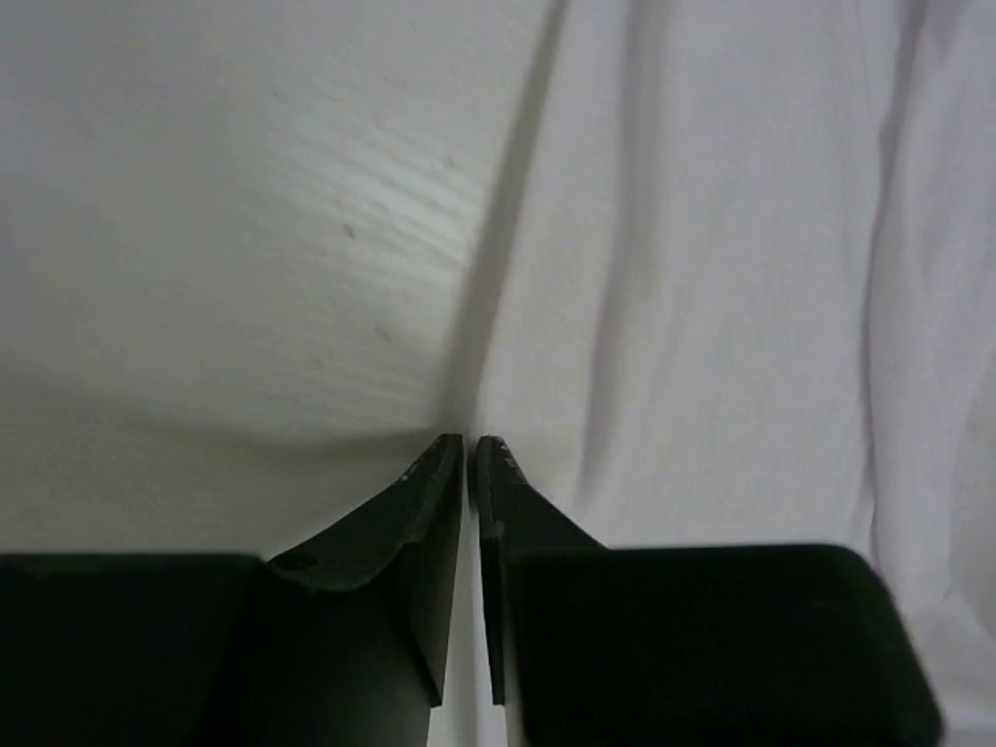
Depth-wise, along the approach, the cloth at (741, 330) lies in front of the fingers by five centimetres.
The left-right offset of the cloth with respect to the end effector is eight centimetres right.
